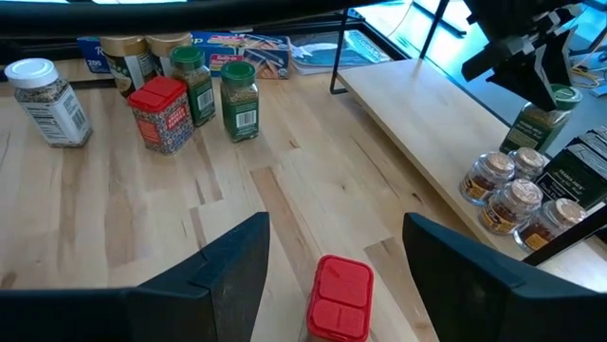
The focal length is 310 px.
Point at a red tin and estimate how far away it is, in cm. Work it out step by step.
Location: (339, 296)
Edges: (309, 296), (372, 302)
Size in the image = sqrt((372 - 309)^2 + (302 - 296)^2) = 63 px
True size: about 5.1 cm
Depth = focal length * true size / size in the image = 310 * 5.1 / 63 = 25.1 cm
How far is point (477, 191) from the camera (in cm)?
35.9
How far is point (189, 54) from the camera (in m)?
0.40
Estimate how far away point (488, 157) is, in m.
0.34
